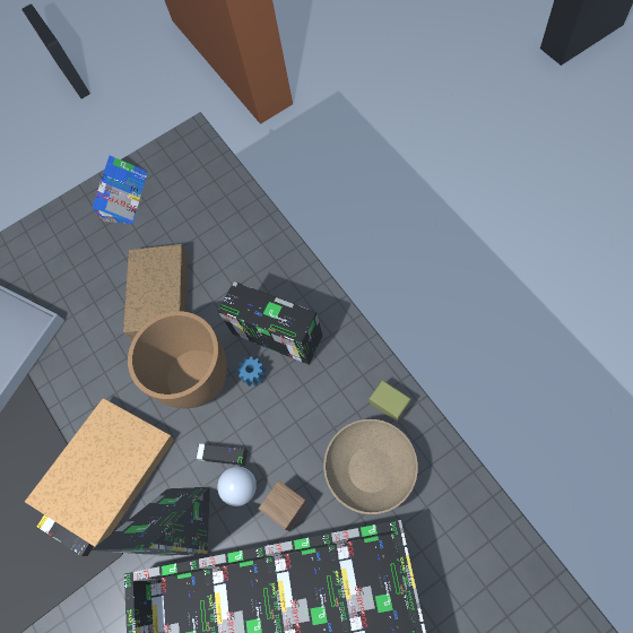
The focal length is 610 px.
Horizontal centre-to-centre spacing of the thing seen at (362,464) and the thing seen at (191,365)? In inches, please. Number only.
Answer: 8.9
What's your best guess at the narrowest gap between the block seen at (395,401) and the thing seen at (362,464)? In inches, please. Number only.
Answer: 0.5
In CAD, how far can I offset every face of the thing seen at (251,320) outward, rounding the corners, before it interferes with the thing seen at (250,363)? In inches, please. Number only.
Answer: 0.8
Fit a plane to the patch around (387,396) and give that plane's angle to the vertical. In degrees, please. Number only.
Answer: 90
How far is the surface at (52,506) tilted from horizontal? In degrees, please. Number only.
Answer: 8
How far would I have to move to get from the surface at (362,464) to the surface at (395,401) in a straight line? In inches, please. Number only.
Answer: 2.9
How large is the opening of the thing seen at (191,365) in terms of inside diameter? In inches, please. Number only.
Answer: 3.4
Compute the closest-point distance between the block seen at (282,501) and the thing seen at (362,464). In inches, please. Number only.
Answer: 1.0
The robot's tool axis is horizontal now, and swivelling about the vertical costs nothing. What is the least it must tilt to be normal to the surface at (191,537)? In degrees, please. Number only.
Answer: 0
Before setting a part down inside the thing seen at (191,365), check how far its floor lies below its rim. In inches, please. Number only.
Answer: 3.1
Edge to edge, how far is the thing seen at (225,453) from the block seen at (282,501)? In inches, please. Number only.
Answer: 1.8
